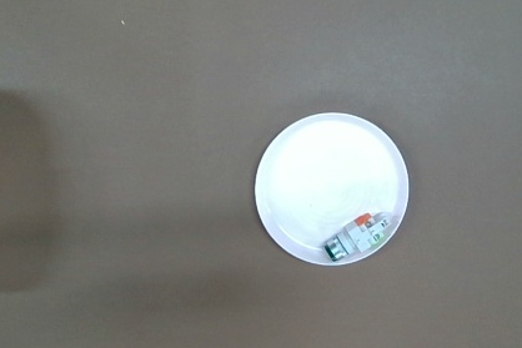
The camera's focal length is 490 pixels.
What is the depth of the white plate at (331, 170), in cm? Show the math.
Actual span ≈ 18.5 cm
Edges: (255, 189), (408, 189)
Span in pixels = 408 - 255 = 153 px
Distance from the camera = focal length * actual span / span in pixels = 490 * 18.5 / 153 = 59.2 cm
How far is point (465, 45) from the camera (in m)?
0.570
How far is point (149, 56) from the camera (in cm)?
58.3
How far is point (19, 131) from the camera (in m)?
0.599
